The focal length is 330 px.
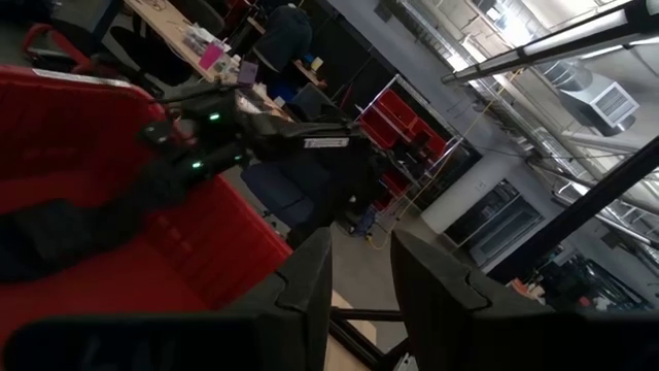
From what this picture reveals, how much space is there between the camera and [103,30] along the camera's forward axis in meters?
2.394

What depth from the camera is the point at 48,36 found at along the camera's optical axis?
2.276 metres

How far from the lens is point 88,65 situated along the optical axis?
7.001ft

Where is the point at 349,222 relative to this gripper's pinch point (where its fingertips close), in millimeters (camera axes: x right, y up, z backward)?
(201, -375, -3821)

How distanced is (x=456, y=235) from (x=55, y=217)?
5.725m

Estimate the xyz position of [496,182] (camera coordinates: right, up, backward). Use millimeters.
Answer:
(2618, 89, -5259)

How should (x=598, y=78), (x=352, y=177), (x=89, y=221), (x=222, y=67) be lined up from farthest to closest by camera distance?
1. (x=598, y=78)
2. (x=222, y=67)
3. (x=352, y=177)
4. (x=89, y=221)

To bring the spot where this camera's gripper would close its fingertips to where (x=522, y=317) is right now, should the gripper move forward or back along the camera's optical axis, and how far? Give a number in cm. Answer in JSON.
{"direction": "back", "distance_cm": 6.5}

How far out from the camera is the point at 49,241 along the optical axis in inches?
17.67

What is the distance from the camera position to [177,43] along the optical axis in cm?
196.5

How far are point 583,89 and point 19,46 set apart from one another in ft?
15.580

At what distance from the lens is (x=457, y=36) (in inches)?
169.72

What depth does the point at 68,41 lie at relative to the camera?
211.8 cm

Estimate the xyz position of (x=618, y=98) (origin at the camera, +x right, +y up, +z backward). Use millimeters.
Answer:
(2738, 860, -3148)

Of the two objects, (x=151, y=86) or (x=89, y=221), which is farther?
(x=151, y=86)

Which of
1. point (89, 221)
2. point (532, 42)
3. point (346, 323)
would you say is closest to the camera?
point (89, 221)

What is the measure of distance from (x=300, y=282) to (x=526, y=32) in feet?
13.158

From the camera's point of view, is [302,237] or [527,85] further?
[527,85]

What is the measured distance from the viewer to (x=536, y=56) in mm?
2465

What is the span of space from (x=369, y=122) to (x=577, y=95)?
7.439 ft

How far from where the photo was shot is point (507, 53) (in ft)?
9.503

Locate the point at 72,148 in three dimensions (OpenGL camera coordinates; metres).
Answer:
(-0.425, 0.065, -0.542)

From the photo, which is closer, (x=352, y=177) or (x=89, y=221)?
(x=89, y=221)

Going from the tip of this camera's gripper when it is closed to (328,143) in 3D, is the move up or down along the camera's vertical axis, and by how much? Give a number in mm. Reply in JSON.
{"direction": "up", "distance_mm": 99}

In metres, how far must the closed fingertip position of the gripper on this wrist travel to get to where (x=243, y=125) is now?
0.423

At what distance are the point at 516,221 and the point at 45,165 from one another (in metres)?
5.915

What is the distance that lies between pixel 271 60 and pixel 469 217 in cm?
392.5
